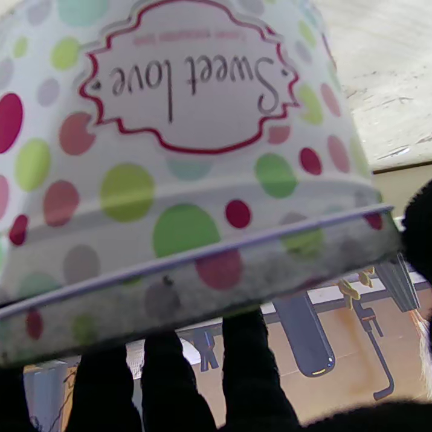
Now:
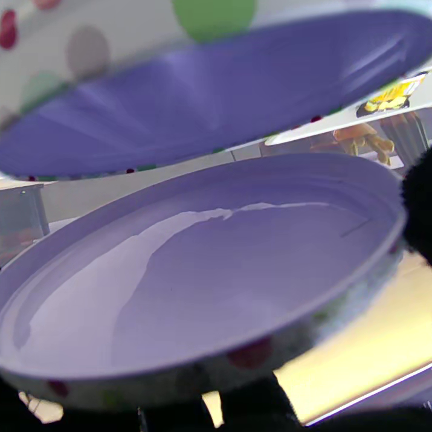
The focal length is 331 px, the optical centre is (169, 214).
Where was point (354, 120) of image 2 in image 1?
hidden
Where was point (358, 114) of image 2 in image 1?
hidden
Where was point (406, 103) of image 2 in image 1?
hidden
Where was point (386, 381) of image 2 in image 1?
out of view
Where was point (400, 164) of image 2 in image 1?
[383, 288]
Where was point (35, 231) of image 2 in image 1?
hidden
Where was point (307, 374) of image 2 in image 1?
out of view
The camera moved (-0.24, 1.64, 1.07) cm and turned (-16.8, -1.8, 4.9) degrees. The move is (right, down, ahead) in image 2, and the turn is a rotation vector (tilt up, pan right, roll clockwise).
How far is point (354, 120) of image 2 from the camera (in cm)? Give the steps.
In image 1: hidden, so can't triangulate
Depth by eye: about 40.7 cm
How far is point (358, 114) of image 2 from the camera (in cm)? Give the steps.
In image 1: hidden, so can't triangulate
Depth by eye: about 39.5 cm
